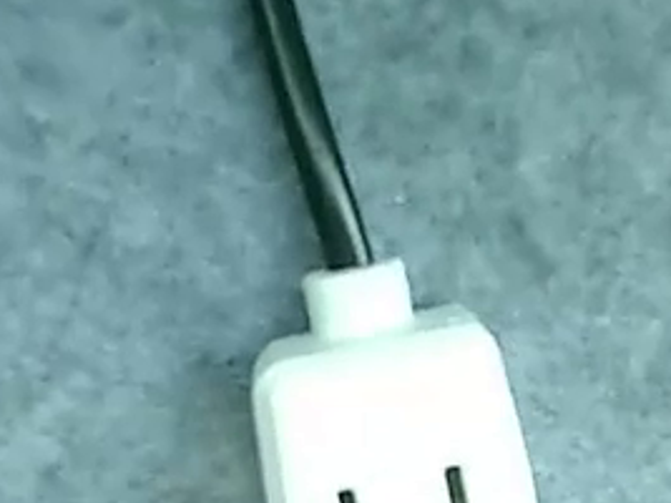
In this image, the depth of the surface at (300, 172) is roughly 13 centimeters.
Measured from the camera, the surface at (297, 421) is 13 centimeters away.
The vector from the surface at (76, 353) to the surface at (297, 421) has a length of 3 centimeters.
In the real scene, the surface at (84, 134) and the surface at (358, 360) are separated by 4 centimeters, point to point.
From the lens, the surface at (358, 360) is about 13 centimeters away.
